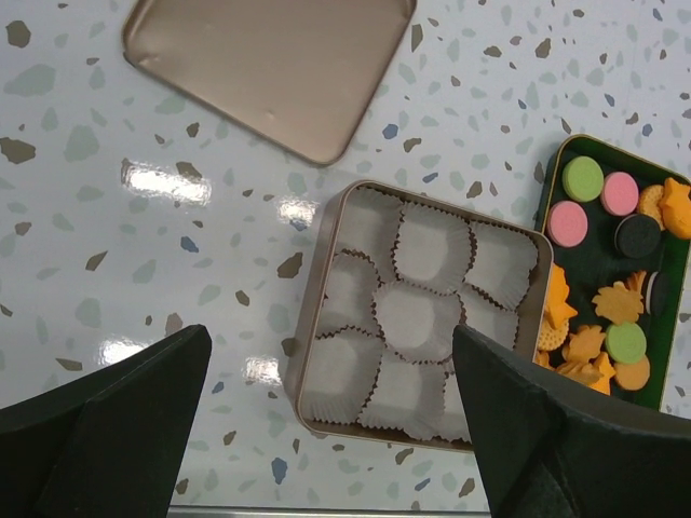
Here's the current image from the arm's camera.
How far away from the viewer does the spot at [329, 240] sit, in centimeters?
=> 30 cm.
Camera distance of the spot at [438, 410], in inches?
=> 13 in.
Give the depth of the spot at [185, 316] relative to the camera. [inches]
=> 13 in.
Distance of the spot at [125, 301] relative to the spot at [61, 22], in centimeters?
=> 21 cm.
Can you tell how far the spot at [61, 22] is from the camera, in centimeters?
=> 30 cm.
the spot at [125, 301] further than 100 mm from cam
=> Yes.
